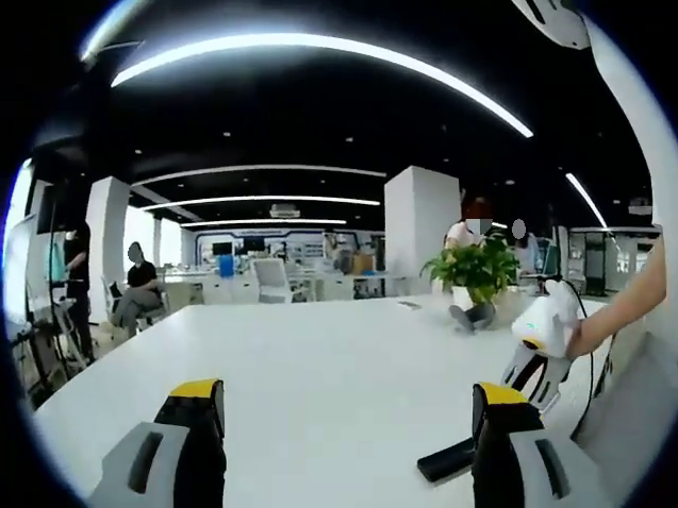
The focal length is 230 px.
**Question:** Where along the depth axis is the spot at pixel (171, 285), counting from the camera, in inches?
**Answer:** 91.9 inches

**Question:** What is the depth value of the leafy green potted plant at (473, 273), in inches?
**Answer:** 26.9 inches

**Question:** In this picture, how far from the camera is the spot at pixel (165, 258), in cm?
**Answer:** 422.0 centimetres

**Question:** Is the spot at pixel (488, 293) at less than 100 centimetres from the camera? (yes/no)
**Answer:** yes

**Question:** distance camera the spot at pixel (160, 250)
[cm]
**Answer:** 409.1 centimetres

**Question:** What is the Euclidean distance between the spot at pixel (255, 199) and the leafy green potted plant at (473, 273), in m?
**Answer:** 5.060 metres

